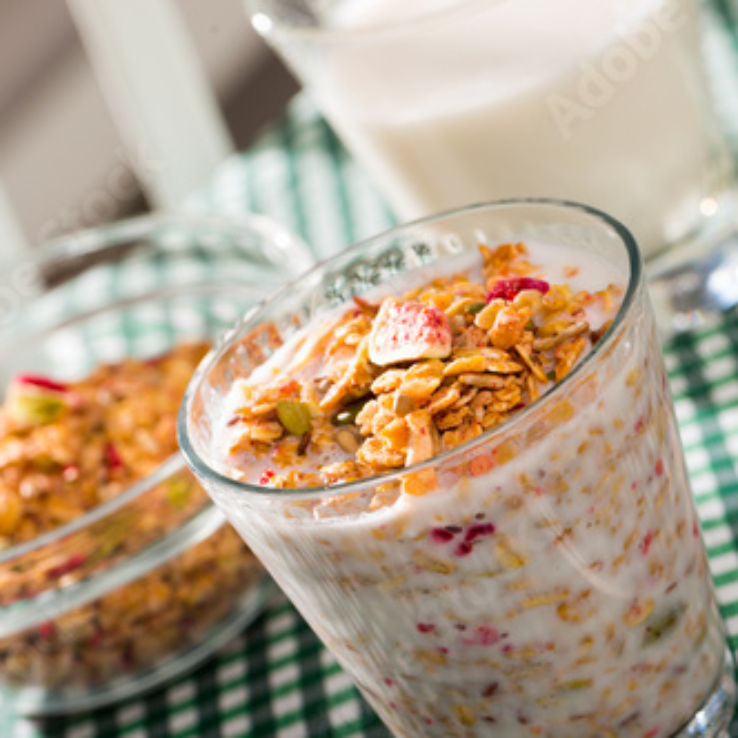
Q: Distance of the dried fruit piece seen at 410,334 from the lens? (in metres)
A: 0.383 metres
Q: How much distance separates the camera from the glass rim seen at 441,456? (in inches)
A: 14.0 inches
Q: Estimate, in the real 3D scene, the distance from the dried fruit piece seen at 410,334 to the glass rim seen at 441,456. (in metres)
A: 0.035 metres
